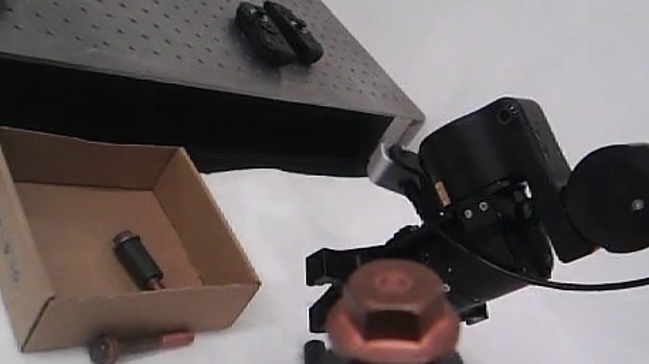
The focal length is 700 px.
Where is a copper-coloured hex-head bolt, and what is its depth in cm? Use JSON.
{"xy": [393, 317], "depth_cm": 9.5}
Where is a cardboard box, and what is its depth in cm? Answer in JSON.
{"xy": [53, 197], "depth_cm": 51.6}
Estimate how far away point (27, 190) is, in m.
0.506
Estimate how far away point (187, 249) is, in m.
0.550
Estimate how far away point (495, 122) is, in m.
0.413
